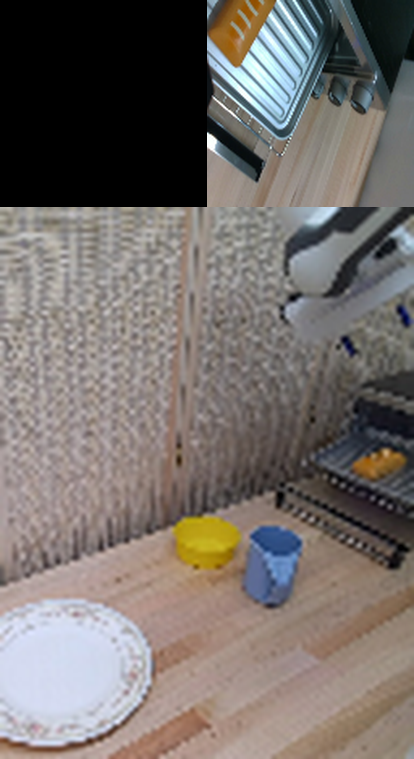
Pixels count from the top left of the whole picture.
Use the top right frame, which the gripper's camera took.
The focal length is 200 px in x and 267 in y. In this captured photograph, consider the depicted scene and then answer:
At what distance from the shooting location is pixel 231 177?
39.6 centimetres

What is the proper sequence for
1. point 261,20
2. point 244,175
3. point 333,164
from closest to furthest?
point 261,20, point 244,175, point 333,164

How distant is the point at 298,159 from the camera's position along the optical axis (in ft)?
1.634

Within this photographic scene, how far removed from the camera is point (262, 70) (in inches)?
12.92

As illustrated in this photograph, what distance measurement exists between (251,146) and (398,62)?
30.9 centimetres

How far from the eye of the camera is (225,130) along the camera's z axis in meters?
0.373

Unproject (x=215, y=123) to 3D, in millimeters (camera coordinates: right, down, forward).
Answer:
(-171, 28, 362)

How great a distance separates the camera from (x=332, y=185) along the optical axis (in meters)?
0.571

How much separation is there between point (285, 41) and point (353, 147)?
0.373m

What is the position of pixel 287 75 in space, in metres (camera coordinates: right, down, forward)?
(-0.042, -0.037, 0.354)

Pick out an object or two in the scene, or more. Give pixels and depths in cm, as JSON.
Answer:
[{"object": "bread", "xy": [241, 28], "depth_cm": 26.8}, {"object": "oven pan", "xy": [288, 68], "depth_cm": 35.5}]

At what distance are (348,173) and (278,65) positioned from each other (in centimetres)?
37.9

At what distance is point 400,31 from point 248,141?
328 millimetres

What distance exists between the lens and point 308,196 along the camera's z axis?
51.9 cm

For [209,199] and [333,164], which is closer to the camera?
[209,199]

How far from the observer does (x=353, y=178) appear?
2.055 ft

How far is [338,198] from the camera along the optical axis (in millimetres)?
593

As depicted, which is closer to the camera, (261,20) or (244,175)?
(261,20)
